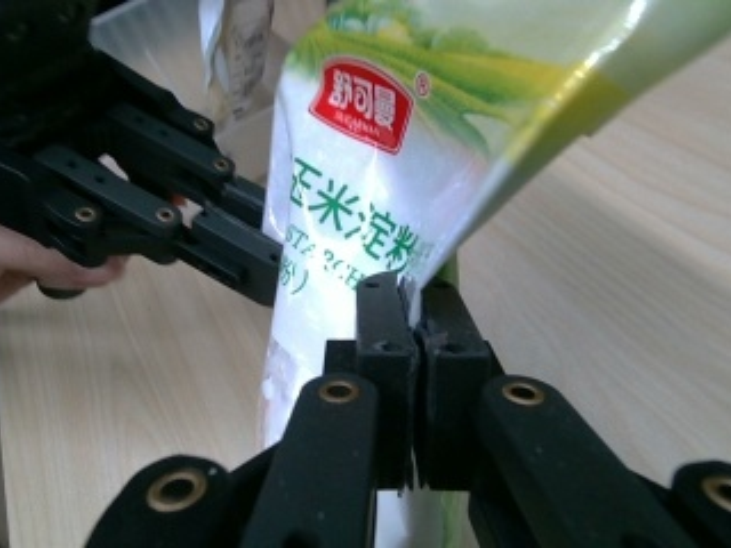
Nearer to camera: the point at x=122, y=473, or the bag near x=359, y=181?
the bag near x=359, y=181
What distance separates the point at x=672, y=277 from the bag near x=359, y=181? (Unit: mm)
196 millimeters
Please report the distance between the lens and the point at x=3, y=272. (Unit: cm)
19.4 centimeters
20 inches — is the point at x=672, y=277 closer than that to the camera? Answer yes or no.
yes
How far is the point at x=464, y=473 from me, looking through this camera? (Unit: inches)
2.9 inches
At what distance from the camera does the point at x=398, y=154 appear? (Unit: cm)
10.0 centimeters
